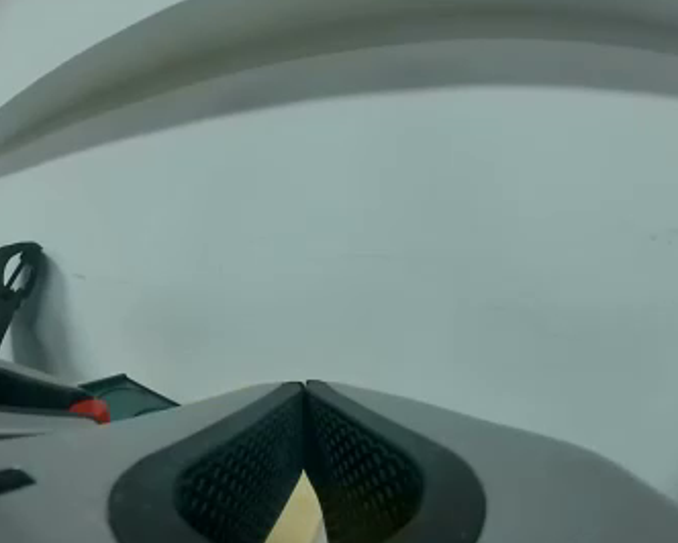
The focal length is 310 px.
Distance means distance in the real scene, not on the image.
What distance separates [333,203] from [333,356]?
25.1cm

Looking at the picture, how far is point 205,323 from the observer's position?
552 mm

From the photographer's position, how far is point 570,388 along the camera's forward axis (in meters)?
0.429

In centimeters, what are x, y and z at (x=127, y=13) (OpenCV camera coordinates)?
(-41.0, -50.5, 39.4)

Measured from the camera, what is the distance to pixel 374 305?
1.602ft

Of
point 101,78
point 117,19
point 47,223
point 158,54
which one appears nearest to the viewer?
point 117,19

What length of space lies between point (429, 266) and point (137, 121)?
0.716 m

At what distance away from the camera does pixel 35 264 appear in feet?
2.086

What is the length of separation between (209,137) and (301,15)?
11.71 inches

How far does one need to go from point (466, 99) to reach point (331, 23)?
0.951ft

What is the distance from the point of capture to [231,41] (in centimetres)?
49.7

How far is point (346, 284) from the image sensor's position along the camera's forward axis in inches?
19.53

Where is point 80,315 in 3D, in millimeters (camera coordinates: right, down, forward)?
(-656, 133, 637)

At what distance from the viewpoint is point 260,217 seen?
0.523m

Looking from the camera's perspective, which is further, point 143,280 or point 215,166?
point 143,280

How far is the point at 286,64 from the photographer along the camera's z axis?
0.506 m

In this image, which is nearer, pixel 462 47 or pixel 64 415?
pixel 64 415

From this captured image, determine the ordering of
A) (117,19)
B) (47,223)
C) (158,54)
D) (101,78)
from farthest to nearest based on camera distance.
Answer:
(47,223), (101,78), (158,54), (117,19)

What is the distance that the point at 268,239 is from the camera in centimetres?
52.1

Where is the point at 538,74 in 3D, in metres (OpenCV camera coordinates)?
(0.349, -0.320, 0.419)

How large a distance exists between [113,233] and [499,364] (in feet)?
2.678

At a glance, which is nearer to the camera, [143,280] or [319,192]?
[319,192]

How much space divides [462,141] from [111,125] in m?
0.815
